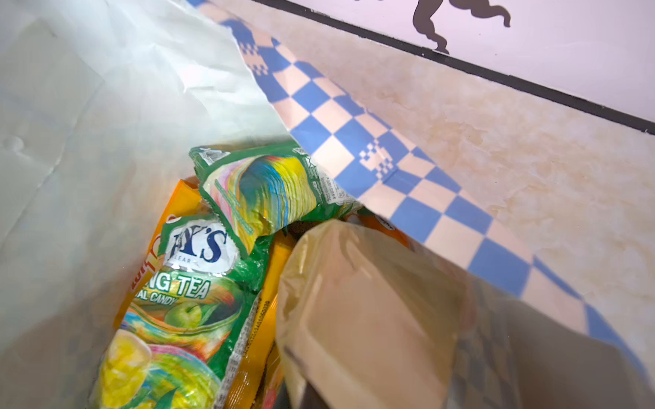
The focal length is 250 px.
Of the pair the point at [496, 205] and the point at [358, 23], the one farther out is the point at [358, 23].
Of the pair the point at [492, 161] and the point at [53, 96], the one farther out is the point at [492, 161].
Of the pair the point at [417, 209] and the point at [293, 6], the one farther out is the point at [293, 6].
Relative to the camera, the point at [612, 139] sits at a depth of 0.367 m.
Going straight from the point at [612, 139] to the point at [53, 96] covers 0.597 m.
